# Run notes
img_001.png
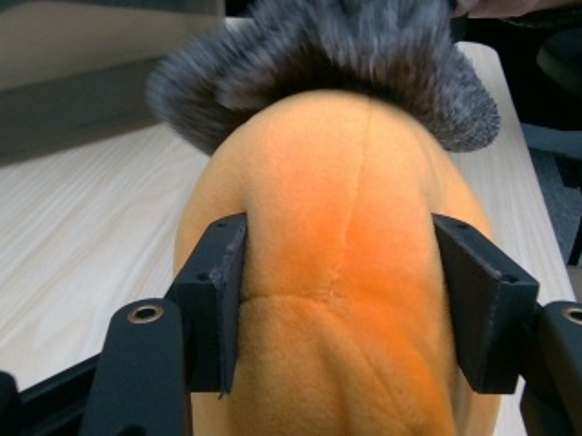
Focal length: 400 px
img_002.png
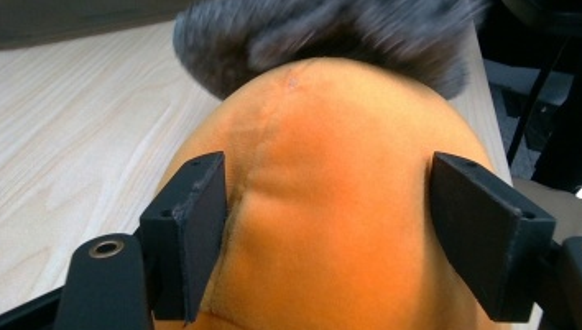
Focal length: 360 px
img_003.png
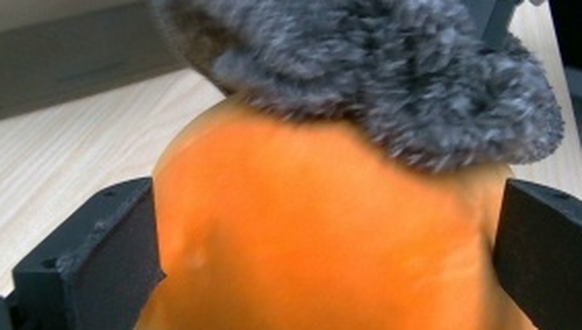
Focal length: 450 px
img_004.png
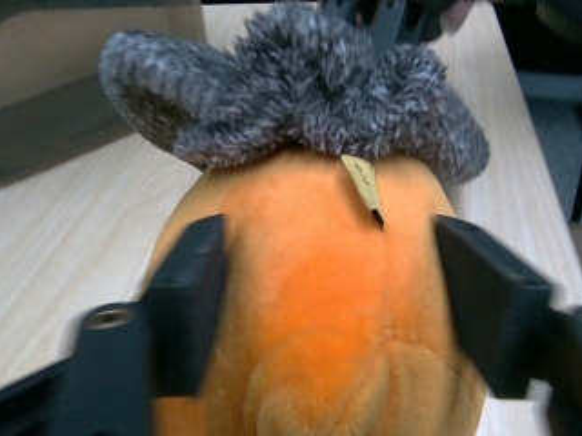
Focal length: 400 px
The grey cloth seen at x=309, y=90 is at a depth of 10.8 centimetres.
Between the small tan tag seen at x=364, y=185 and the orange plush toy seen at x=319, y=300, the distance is 2.7 centimetres.
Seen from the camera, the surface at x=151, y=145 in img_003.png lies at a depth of 26.9 centimetres.
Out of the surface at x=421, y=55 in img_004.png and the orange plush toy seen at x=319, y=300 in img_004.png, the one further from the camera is the surface at x=421, y=55 in img_004.png.
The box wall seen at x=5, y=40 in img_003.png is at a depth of 25.4 centimetres.
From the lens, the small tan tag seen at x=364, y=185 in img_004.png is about 8.8 centimetres away.
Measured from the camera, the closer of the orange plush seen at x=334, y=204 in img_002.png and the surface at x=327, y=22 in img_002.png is the orange plush seen at x=334, y=204 in img_002.png.
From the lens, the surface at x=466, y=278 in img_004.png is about 8.0 centimetres away.
